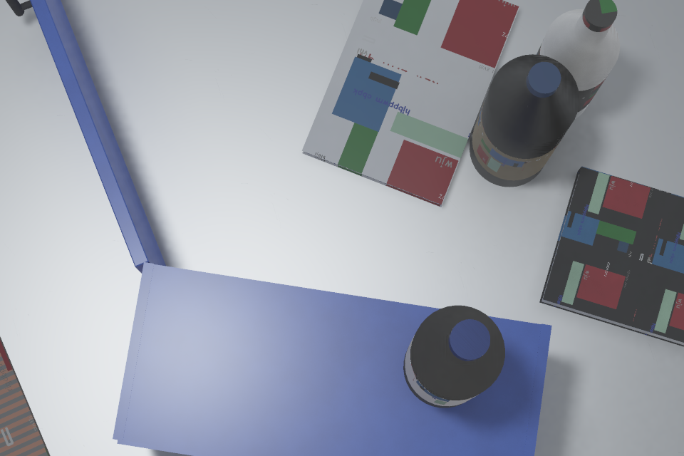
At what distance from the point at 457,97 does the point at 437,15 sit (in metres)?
0.097

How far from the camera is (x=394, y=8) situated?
172.3cm

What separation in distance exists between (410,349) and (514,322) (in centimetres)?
17.9

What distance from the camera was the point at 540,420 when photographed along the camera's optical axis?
166.6 centimetres

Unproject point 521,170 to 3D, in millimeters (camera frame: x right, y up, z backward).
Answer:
(190, 60, -1614)

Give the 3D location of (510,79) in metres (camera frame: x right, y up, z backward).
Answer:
(0.160, 0.141, -1.456)

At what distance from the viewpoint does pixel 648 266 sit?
1.662 metres

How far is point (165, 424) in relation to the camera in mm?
1424

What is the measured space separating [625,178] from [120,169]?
559 mm

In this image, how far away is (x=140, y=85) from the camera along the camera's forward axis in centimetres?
172.5

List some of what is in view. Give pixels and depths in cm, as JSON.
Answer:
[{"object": "bottle", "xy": [523, 120], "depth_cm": 145.5}]

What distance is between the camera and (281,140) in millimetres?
1715

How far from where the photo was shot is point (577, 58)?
1.506m

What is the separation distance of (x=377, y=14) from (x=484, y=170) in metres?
0.217

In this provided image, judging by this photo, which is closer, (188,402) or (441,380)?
(441,380)

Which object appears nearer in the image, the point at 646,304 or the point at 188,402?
the point at 188,402

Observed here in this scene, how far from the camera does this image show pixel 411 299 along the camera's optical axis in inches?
66.40

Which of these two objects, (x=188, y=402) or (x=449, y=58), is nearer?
(x=188, y=402)
